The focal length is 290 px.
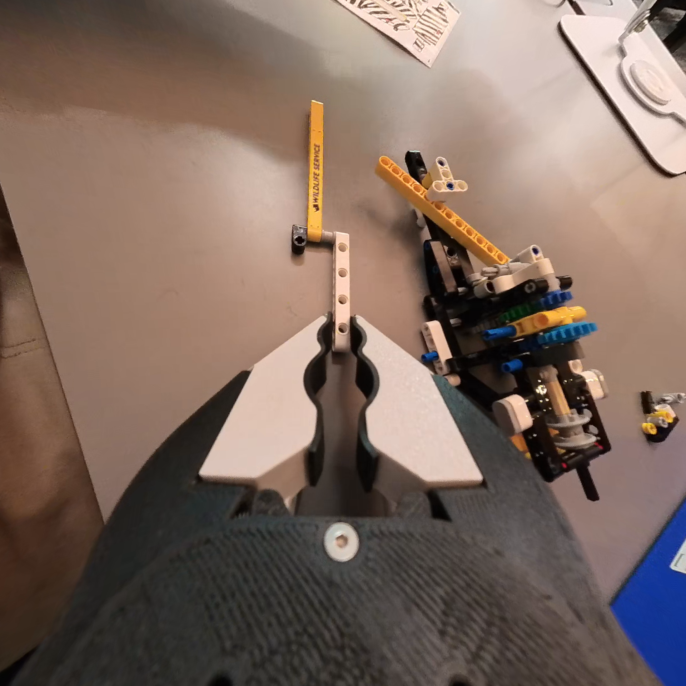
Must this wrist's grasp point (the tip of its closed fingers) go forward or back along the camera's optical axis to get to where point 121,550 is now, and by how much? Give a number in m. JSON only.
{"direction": "back", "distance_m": 0.101}

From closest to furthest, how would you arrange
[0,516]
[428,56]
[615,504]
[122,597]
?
[122,597]
[0,516]
[615,504]
[428,56]

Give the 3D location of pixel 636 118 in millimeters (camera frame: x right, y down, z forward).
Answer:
(323, -248, 317)

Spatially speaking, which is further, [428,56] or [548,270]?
[428,56]

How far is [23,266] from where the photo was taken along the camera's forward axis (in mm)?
126

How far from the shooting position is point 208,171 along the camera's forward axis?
16.0cm

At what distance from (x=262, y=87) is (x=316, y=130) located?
4.8 centimetres

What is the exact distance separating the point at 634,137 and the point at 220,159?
432mm

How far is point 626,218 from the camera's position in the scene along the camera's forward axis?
0.876 ft

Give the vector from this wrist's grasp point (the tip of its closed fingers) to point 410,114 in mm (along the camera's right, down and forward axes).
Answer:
(52, -160, 68)

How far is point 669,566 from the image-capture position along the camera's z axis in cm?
15.9

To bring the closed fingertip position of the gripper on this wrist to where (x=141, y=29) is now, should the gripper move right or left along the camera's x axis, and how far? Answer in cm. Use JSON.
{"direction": "left", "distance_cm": 12.0}

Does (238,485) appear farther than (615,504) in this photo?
No

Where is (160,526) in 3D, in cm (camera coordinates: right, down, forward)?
(-3.5, 3.5, 5.5)

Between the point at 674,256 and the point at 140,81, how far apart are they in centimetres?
44.7

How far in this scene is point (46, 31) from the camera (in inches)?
6.07

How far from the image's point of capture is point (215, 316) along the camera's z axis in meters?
0.141

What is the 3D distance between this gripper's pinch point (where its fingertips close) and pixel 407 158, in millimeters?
120

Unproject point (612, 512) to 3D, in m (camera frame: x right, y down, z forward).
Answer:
(0.164, 0.103, 0.175)

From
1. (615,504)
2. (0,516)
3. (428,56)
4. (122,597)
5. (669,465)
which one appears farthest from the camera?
(428,56)

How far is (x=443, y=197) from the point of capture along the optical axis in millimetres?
166

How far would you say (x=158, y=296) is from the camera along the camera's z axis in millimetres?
136

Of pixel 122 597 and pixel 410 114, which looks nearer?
pixel 122 597

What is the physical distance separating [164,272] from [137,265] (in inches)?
0.47

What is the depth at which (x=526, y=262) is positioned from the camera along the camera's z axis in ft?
0.521

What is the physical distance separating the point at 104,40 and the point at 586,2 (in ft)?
1.877

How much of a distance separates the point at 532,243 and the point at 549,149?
11.4 centimetres
